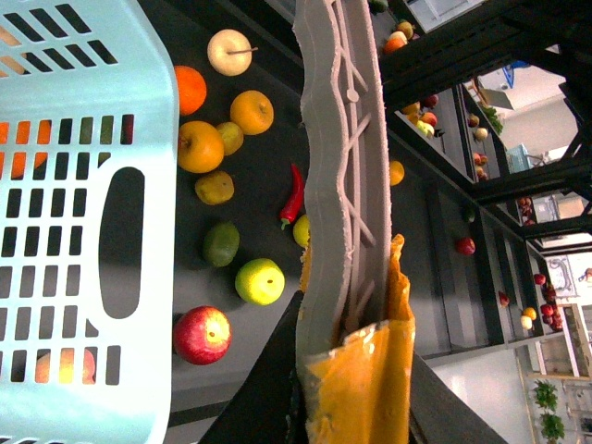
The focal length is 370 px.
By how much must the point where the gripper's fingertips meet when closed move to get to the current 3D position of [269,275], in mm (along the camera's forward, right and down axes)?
(489, -50, 57)

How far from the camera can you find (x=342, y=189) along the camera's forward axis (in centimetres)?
6.9

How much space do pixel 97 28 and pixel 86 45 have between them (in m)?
0.019

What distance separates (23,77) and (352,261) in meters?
0.295

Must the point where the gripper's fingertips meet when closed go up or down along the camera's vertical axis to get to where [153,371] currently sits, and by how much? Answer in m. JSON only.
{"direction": "down", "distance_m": 0.073}

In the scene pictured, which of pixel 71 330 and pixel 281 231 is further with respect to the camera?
pixel 281 231

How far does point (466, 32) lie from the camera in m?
0.803

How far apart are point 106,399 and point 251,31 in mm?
697

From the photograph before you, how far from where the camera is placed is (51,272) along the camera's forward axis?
0.275m

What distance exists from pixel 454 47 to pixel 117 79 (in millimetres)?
827

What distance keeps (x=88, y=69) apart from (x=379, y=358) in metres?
0.278

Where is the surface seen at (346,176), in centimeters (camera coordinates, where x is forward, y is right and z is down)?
(7.3, 1.0, -1.0)

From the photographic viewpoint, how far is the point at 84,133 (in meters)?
0.282

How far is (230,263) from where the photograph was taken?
0.612 meters

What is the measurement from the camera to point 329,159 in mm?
72

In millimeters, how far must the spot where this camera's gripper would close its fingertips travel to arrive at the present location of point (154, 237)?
190

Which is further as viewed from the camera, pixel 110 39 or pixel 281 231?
pixel 281 231

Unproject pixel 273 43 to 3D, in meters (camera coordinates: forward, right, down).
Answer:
(0.768, -0.047, -0.381)

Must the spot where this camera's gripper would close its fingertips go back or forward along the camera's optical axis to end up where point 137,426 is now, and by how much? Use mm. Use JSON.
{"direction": "forward", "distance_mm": 123}

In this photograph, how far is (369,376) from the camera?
62 mm

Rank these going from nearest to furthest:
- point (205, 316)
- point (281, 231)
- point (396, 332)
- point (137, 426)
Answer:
point (396, 332)
point (137, 426)
point (205, 316)
point (281, 231)

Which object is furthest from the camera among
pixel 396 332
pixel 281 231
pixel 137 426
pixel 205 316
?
pixel 281 231

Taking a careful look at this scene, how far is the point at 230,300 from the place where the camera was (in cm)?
59.5

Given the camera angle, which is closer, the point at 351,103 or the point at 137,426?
the point at 351,103

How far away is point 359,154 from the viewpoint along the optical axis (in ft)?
0.244

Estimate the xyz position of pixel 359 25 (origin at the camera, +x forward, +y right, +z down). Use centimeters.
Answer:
(8.1, 1.4, -4.4)

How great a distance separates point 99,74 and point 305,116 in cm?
24.0
